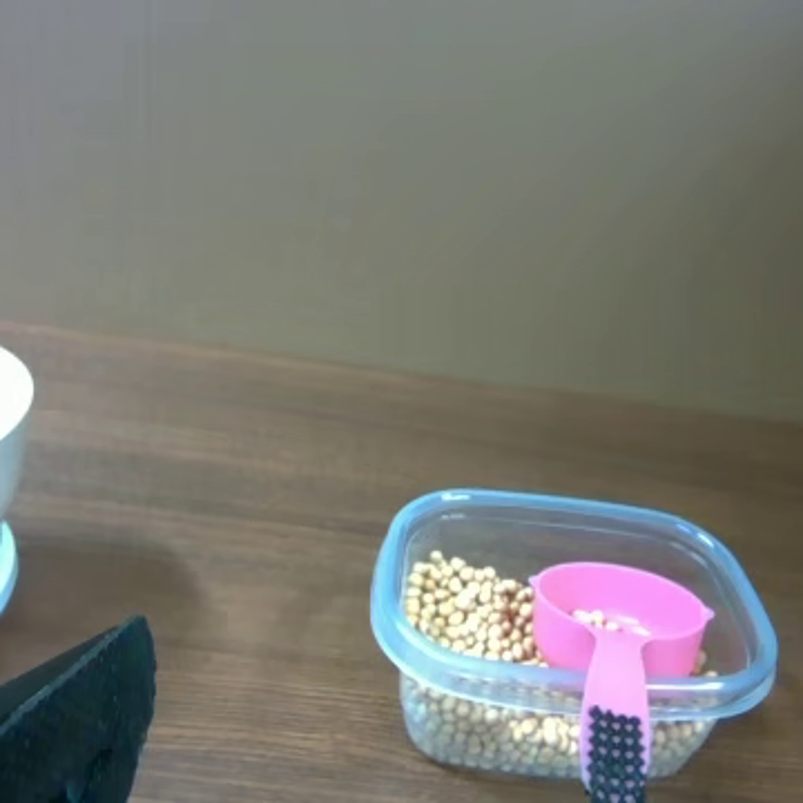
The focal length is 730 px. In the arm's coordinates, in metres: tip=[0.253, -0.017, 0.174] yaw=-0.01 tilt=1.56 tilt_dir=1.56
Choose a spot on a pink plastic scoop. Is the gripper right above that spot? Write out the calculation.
Pink plastic scoop: at (614, 594)
Going straight down, the gripper lands: below the image
Offset right in the image ≈ 0.076 m
Offset up in the image ≈ 0.202 m
Image right, in the arm's axes = (cos(yaw), sin(yaw)) = (cos(-0.01), sin(-0.01)) = (1.000, -0.010)
Image up, in the arm's axes = (-sin(yaw), cos(yaw)) = (0.010, 1.000)
Move = offset right × image right + offset up × image up = 0.076 × (1.000, -0.010) + 0.202 × (0.010, 1.000) = (0.078, 0.201) m
New position = tip + move = (0.253, -0.017) + (0.078, 0.201) = (0.331, 0.184) m
Distance to move = √(0.078² + 0.201²) = 0.216 m
Lined up (within 0.02 m)? 0.216 ≥ 0.02, so no
